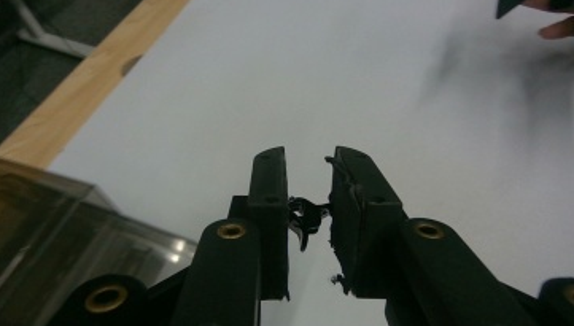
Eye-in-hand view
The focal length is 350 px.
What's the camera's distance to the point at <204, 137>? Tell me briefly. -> From where the picture was taken, the point at <204, 137> is about 33.4 cm away.
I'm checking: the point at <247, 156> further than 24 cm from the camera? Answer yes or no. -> Yes
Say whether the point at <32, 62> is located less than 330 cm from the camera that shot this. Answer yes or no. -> Yes
